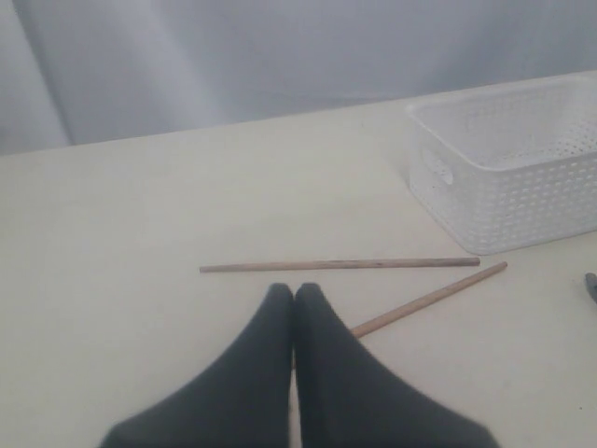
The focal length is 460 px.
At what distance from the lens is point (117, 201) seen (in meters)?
0.501

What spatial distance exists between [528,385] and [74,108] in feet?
2.059

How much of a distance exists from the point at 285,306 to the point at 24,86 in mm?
652

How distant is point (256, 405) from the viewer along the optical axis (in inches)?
2.44

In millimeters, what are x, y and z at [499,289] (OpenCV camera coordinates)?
(159, 68, 363)

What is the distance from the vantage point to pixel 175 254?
1.378 feet

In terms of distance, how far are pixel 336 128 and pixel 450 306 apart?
1.087 ft

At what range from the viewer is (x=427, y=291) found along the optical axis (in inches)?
14.35

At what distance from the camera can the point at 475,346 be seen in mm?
320

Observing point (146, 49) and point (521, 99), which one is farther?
point (146, 49)

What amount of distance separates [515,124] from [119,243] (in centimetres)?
44.0

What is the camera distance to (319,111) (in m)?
0.672

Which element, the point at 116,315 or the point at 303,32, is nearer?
the point at 116,315

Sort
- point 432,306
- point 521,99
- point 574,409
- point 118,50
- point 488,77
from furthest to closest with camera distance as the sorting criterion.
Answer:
point 488,77 > point 118,50 > point 521,99 > point 432,306 > point 574,409

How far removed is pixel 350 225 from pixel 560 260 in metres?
0.179

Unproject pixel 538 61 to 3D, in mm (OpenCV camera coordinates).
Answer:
(407, -239, 781)

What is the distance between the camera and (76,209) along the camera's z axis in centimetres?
49.1

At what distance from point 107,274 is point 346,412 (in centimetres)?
38.4

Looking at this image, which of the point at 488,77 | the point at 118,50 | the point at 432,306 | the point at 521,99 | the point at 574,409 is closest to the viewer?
the point at 574,409

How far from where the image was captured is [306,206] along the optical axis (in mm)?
471

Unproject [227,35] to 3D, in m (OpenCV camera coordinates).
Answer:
(-0.096, -0.232, 0.637)

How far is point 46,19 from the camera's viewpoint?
1.897ft

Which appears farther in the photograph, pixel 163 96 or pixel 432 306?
pixel 163 96
